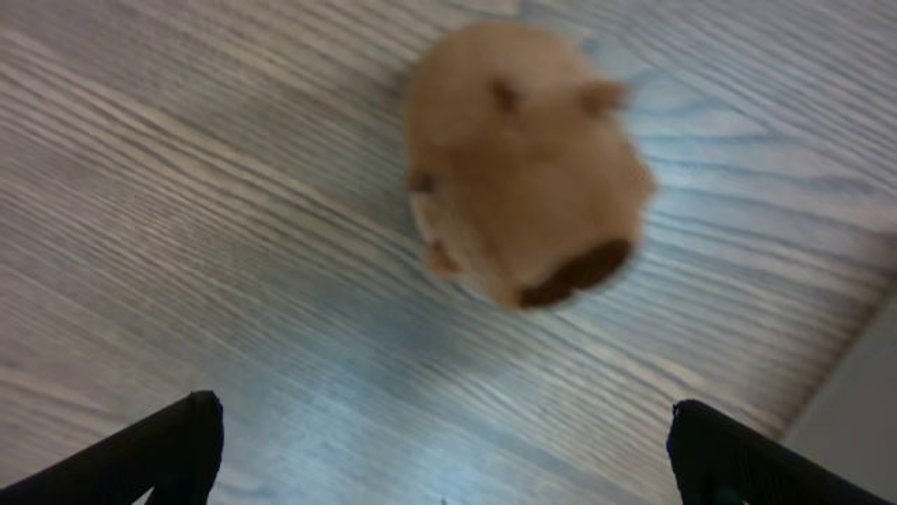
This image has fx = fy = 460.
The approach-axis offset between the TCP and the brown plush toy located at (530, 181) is 4.3 cm.
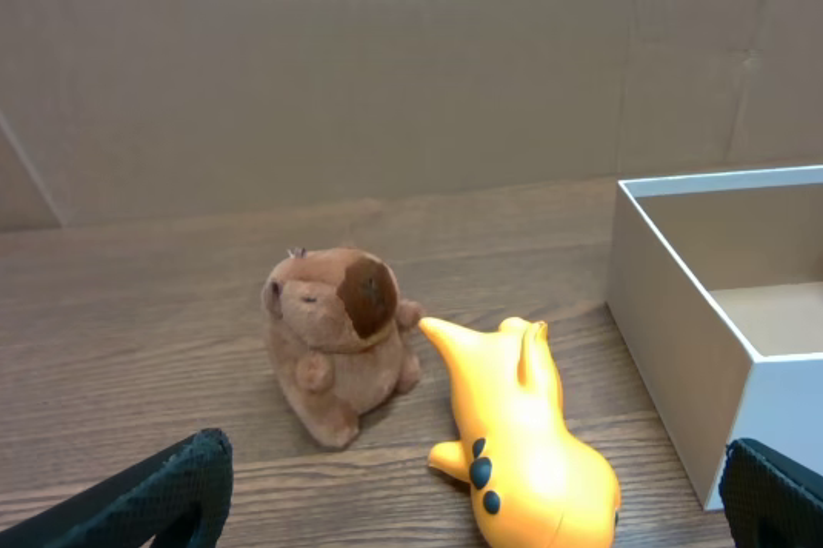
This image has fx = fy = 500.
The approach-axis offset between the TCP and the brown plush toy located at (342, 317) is 15.2 cm.
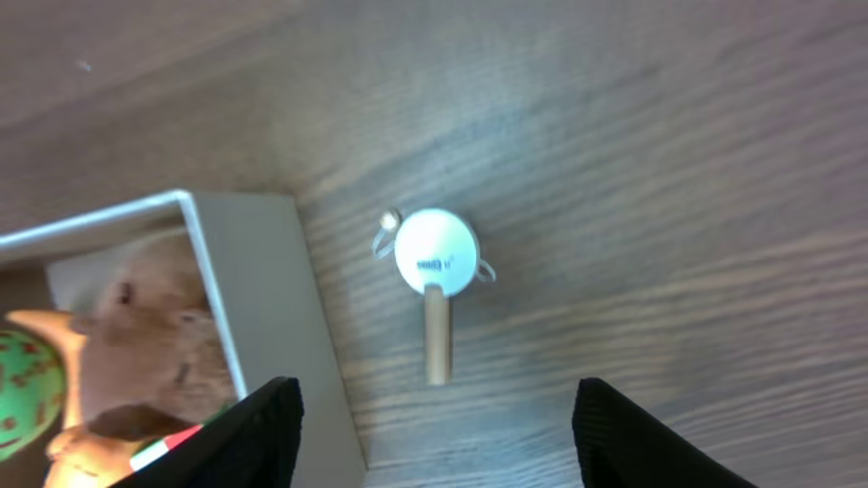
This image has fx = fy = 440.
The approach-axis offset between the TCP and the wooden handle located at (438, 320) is 14.3 cm.
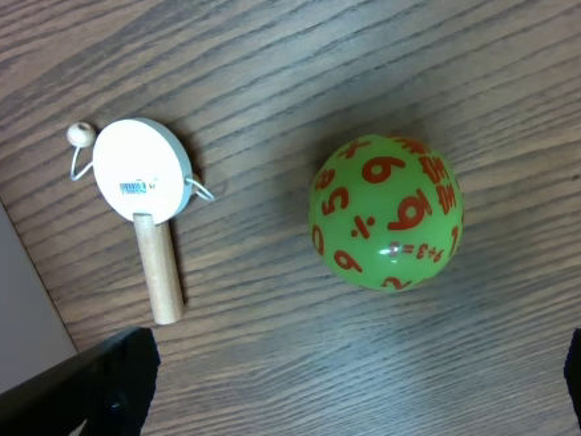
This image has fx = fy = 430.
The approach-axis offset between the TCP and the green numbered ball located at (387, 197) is 6.7 cm.
